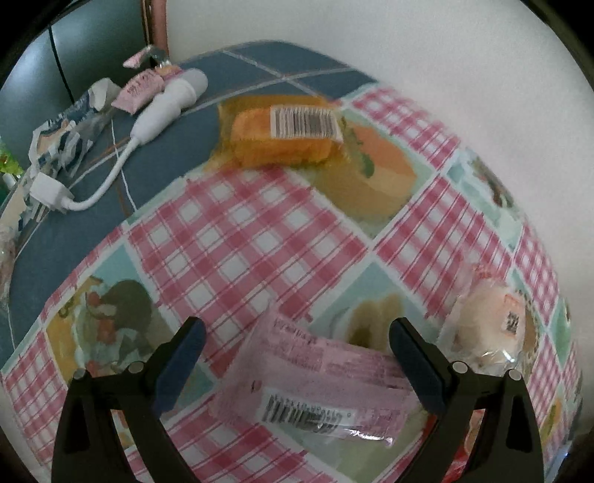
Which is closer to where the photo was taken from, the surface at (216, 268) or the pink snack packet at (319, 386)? pink snack packet at (319, 386)
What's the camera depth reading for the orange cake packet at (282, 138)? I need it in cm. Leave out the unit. 13.1
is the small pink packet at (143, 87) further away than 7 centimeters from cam Yes.
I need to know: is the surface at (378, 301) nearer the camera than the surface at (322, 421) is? No.
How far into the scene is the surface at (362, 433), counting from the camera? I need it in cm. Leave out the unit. 7.3
